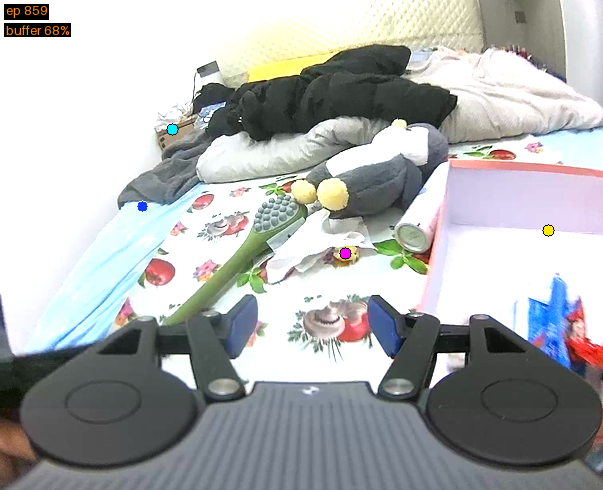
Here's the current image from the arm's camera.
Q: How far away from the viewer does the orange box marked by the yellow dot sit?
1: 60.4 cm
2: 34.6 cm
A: 2: 34.6 cm
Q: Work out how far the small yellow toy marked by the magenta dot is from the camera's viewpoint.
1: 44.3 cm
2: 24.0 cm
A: 1: 44.3 cm
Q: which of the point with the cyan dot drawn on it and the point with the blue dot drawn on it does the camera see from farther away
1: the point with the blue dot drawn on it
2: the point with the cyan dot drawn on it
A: 2: the point with the cyan dot drawn on it
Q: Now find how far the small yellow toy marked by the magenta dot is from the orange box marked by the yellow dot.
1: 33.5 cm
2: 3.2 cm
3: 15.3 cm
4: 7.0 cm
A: 1: 33.5 cm
